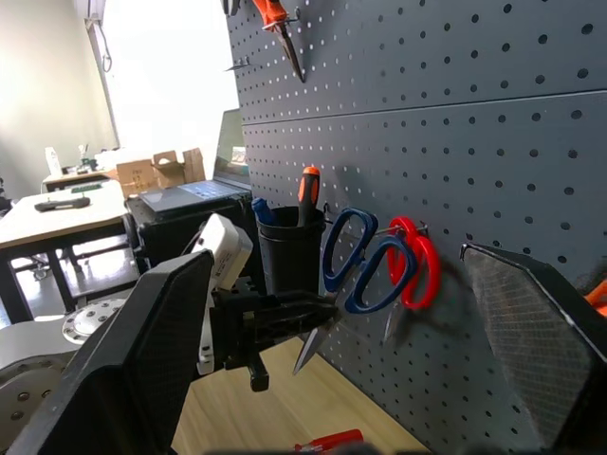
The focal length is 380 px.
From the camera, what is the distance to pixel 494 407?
1.066 feet

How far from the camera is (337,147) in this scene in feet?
1.429

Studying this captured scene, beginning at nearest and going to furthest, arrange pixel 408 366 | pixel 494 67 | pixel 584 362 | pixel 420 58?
1. pixel 584 362
2. pixel 494 67
3. pixel 420 58
4. pixel 408 366

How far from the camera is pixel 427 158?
32.2cm

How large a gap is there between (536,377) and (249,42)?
0.592m

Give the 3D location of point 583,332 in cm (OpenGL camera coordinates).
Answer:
(4.9, -1.8, -6.3)

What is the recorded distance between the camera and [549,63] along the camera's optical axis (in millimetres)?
224

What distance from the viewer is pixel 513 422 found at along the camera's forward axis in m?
0.311

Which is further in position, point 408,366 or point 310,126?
point 310,126

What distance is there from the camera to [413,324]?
0.390m

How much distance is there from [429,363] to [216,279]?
0.254 meters

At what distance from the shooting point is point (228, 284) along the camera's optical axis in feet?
0.854

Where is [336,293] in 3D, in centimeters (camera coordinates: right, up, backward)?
(3.6, -6.3, -36.0)

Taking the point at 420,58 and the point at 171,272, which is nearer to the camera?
the point at 171,272

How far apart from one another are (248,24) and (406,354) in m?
0.501

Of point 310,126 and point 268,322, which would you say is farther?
point 310,126

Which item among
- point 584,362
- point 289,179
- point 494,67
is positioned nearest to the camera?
point 584,362

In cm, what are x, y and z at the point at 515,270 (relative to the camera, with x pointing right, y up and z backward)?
(4.8, -0.9, -8.2)

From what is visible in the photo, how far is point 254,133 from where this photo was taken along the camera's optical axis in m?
0.638

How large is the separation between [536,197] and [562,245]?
0.115 ft

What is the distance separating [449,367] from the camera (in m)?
0.360

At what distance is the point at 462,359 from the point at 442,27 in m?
0.283

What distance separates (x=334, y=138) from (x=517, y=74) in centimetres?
21.9
